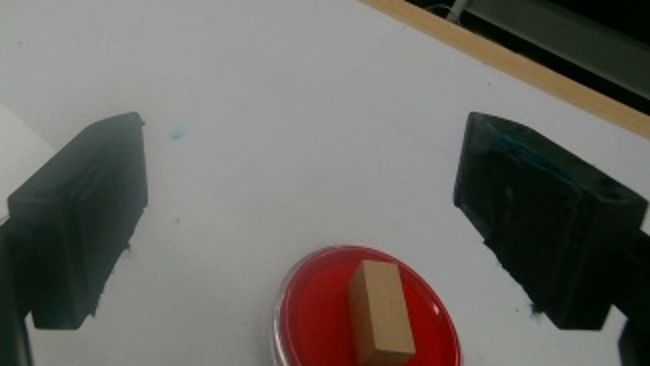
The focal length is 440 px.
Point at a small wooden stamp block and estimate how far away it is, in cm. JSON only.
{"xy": [383, 307], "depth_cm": 16.1}
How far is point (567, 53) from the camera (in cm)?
149.8
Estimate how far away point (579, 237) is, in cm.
6.7
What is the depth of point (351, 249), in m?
0.204
